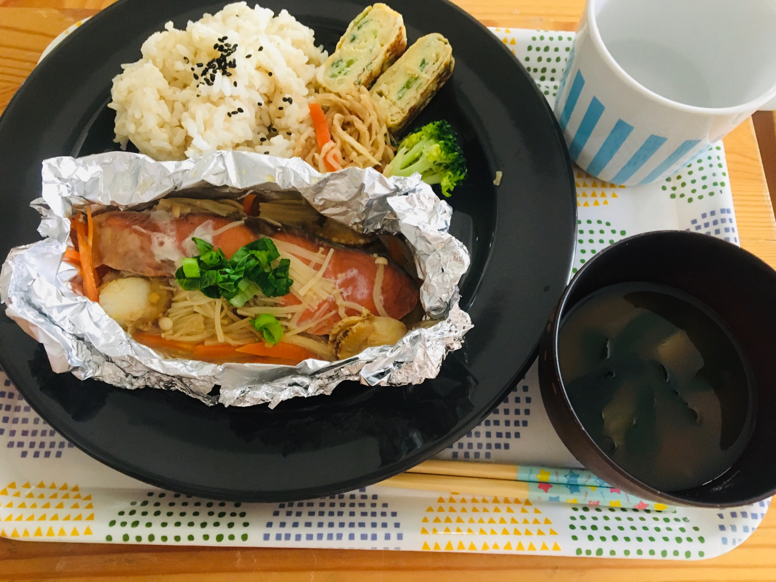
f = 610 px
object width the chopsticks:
1.3 cm
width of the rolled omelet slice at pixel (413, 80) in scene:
2.5 cm
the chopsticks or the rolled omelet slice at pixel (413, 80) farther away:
The rolled omelet slice
